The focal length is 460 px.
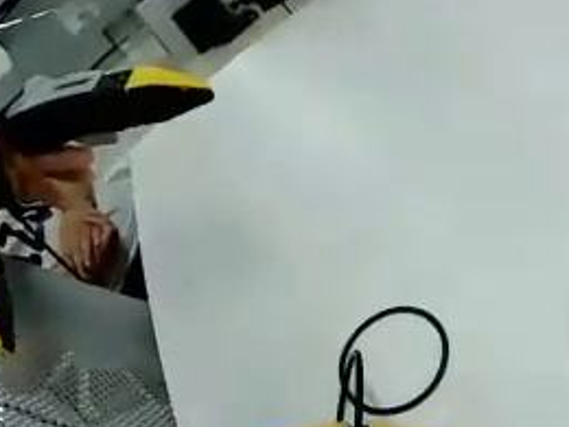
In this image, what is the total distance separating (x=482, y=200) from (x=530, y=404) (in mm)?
92

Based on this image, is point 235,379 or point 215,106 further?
point 215,106

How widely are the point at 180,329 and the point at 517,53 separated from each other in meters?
0.249

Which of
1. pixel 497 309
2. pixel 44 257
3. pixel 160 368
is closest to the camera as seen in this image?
pixel 497 309

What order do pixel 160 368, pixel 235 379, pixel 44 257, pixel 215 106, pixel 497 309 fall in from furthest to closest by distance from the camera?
pixel 44 257, pixel 215 106, pixel 160 368, pixel 235 379, pixel 497 309

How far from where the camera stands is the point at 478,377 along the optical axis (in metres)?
0.136

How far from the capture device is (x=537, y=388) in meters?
0.121

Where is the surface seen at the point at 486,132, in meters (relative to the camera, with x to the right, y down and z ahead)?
(0.098, -0.040, 0.208)

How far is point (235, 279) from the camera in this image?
249 mm

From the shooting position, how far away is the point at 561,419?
110 mm

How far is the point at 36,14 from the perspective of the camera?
4901 mm

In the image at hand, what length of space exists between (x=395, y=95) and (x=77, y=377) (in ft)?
0.819

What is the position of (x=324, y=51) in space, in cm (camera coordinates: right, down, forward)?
(3.3, -14.2, 39.0)

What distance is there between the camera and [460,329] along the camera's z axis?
0.500ft

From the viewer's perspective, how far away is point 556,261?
0.145 metres

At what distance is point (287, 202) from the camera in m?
0.266

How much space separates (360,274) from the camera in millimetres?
198

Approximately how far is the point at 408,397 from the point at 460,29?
0.251 m

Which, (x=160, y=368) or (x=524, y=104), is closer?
(x=524, y=104)

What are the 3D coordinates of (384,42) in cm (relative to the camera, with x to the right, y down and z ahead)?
(7.5, -13.3, 33.8)

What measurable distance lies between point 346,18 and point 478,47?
0.615 feet

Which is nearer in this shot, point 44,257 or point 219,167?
point 219,167

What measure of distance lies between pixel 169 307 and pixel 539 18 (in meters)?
0.293
